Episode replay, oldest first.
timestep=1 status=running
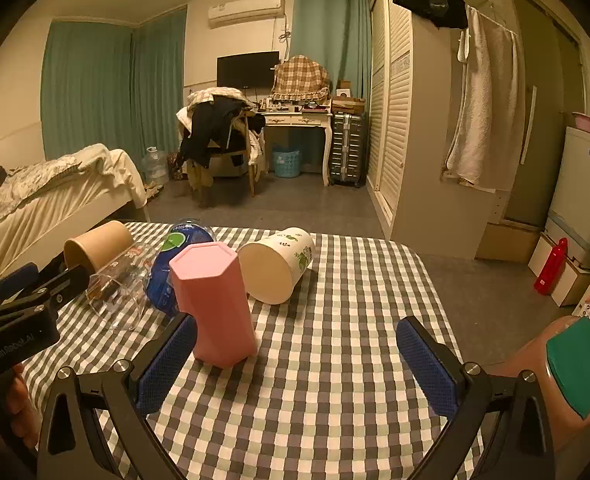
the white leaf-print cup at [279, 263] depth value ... 23.1 cm
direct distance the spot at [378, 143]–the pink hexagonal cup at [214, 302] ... 203.4 cm
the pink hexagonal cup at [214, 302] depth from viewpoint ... 15.7 cm
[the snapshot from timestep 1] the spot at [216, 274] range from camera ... 15.2 cm
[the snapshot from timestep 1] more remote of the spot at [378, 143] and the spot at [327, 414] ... the spot at [378, 143]
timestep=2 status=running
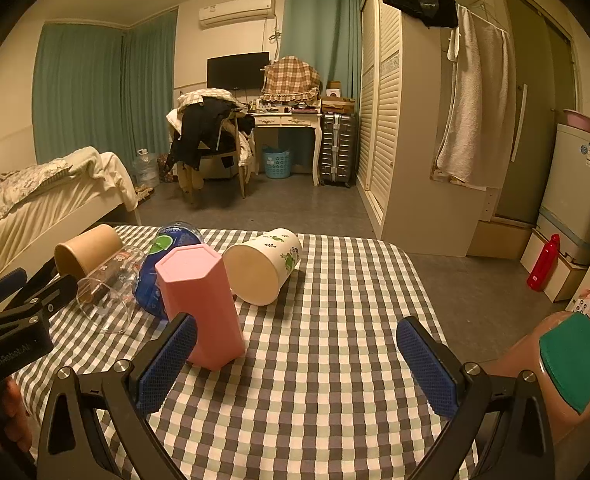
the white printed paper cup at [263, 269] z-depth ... 23.3 cm
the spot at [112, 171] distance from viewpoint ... 115.8 cm
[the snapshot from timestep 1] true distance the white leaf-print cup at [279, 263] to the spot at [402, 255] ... 21.3 cm
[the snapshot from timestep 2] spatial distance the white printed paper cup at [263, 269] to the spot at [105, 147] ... 369.1 cm
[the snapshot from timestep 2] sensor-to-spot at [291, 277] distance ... 29.9 cm
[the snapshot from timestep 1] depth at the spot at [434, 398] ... 6.0 cm
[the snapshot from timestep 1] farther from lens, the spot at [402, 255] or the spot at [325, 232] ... the spot at [325, 232]
